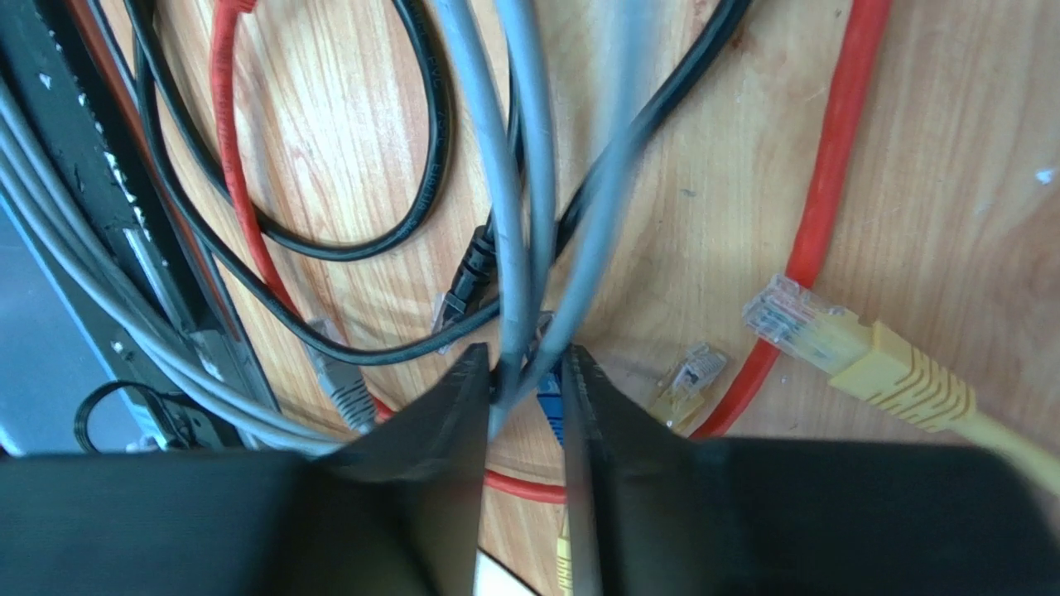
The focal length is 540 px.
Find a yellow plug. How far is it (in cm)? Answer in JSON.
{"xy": [881, 371], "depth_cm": 10.0}
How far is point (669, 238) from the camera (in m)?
0.13
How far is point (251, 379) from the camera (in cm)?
26.5
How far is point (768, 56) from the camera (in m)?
0.10
